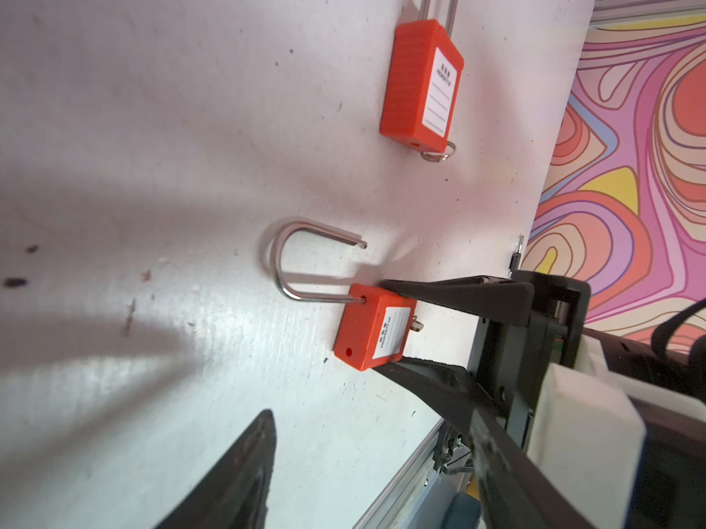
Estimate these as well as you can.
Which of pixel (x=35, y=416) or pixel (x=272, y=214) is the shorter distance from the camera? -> pixel (x=35, y=416)
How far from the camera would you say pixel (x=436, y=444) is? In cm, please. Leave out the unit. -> 42.3
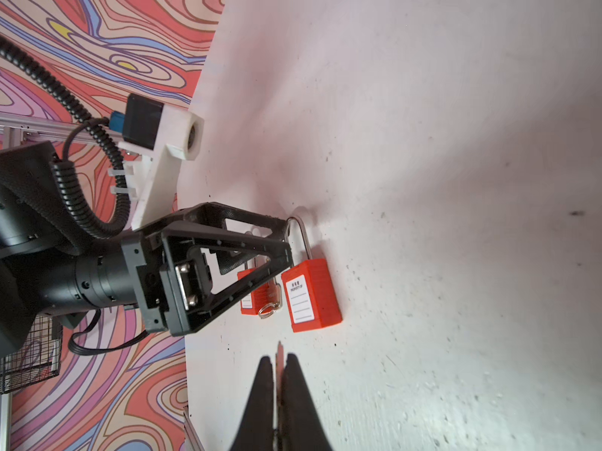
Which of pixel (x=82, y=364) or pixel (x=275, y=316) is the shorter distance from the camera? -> pixel (x=275, y=316)
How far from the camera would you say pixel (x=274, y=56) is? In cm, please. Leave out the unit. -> 25.6
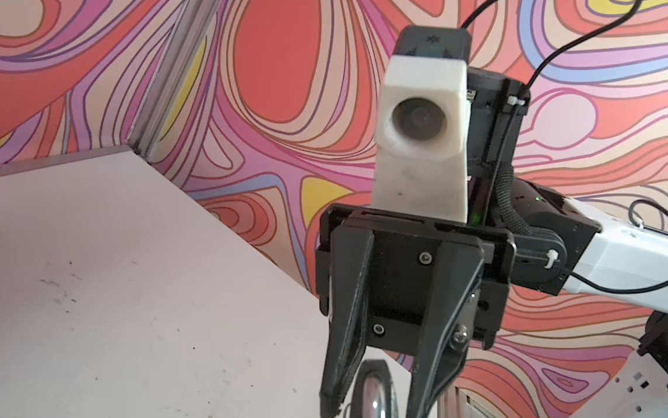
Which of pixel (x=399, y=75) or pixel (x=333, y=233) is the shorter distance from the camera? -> pixel (x=399, y=75)
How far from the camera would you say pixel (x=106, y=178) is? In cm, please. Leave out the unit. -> 64.7
